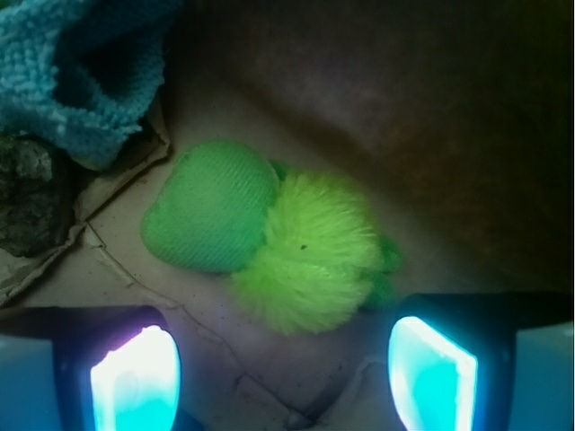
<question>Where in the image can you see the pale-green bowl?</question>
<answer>I'd need a view that shows the pale-green bowl, and this one doesn't.</answer>
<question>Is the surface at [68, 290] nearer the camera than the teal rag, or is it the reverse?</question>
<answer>the teal rag</answer>
